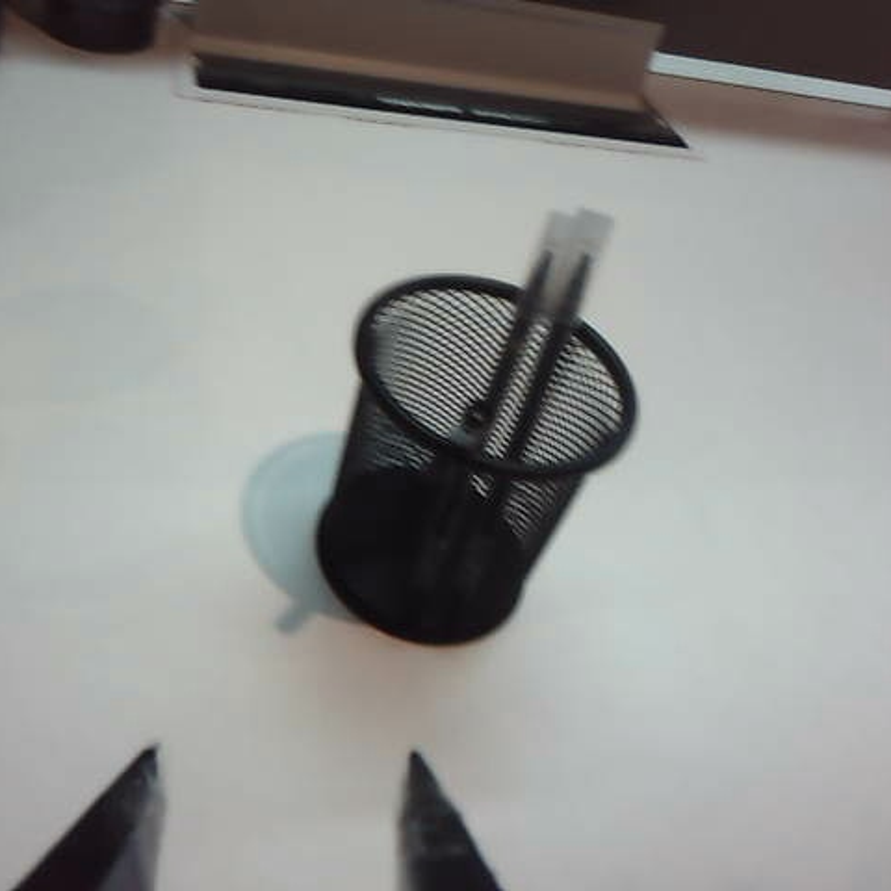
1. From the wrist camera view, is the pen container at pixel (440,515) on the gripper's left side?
No.
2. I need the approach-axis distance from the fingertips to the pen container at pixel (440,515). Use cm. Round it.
15 centimetres.
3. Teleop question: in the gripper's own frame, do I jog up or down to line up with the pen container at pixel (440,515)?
Down.
